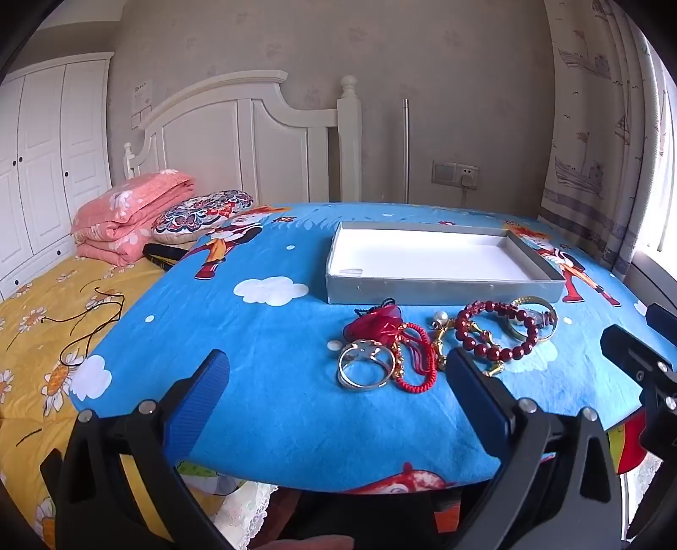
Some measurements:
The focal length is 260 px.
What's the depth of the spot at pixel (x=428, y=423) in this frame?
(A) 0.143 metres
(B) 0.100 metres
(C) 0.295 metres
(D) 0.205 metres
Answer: (A)
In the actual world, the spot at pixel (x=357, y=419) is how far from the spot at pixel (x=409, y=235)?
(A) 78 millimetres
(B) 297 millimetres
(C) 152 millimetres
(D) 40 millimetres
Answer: (B)
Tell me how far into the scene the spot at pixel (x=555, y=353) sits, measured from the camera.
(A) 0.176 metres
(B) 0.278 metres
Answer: (A)
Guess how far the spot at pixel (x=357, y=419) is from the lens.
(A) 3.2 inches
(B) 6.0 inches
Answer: (B)
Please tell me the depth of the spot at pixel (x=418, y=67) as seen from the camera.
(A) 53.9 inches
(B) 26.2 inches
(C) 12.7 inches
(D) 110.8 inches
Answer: (B)
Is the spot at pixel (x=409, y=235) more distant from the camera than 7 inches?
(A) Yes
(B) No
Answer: (A)
